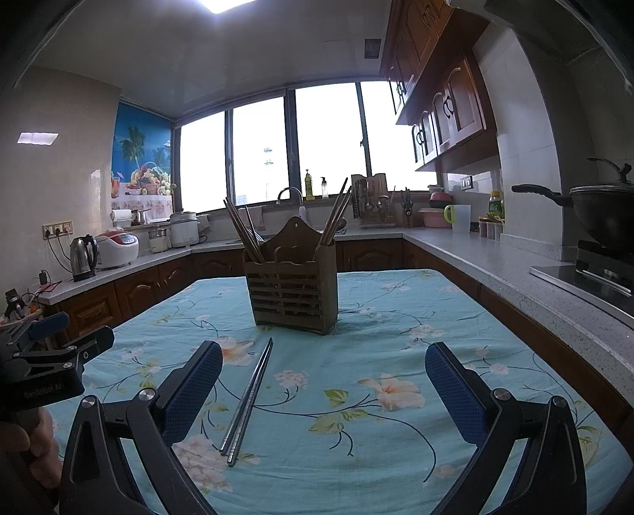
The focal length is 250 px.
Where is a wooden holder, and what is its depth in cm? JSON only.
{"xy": [291, 290], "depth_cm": 38.3}
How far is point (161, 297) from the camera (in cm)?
124.4
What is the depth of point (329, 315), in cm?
38.6
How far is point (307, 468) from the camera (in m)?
0.145
